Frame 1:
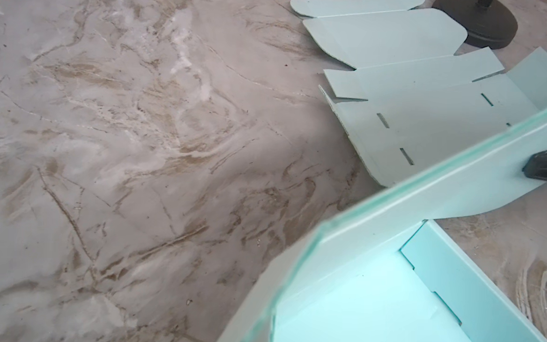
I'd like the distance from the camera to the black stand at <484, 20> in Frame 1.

450 mm

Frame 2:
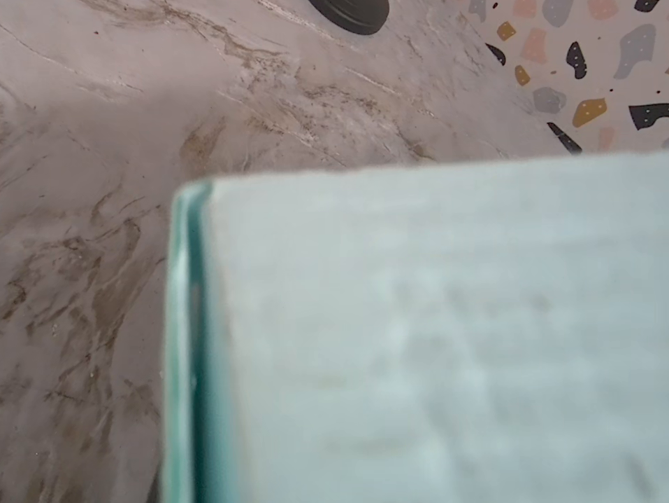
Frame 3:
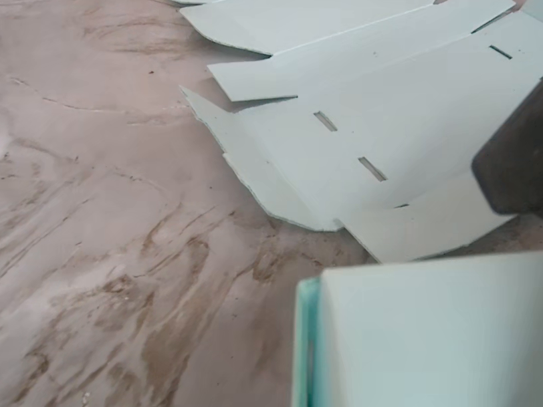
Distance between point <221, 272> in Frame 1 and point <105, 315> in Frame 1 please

78 mm

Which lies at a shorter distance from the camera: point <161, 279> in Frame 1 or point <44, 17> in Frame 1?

Point <161, 279> in Frame 1

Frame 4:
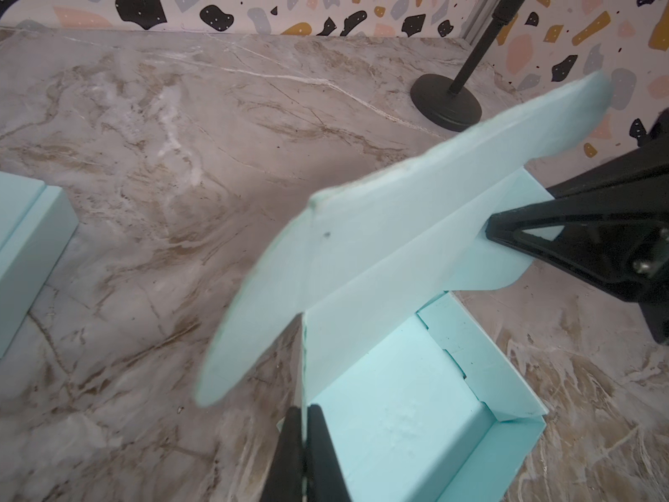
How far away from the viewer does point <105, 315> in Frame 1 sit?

189 mm

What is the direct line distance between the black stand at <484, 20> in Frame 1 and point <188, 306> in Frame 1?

496 mm

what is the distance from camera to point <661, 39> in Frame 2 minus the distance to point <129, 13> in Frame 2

340 mm

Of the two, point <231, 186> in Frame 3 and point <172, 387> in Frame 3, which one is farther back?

Point <231, 186> in Frame 3

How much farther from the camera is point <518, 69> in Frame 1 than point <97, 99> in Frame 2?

119 mm

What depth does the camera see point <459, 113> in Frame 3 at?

259 mm

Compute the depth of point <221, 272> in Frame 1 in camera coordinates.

217 mm

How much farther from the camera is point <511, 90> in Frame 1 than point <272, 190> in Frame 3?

171 mm

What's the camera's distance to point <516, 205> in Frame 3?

101 mm

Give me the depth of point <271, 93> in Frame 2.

380 mm

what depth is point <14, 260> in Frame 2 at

208 mm

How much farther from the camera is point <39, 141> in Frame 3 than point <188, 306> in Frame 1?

62 mm

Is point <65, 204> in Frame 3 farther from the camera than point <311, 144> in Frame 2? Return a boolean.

False

